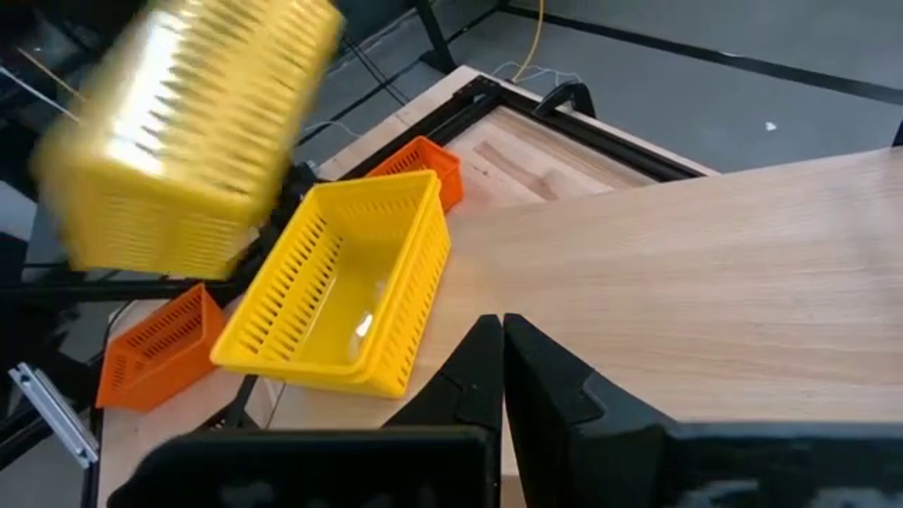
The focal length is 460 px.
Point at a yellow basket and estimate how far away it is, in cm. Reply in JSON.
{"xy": [325, 329], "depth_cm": 34.3}
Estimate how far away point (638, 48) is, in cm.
234.1
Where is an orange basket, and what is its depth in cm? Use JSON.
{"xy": [146, 381], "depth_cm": 57.0}
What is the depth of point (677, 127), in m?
1.851
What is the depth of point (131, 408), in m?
0.585
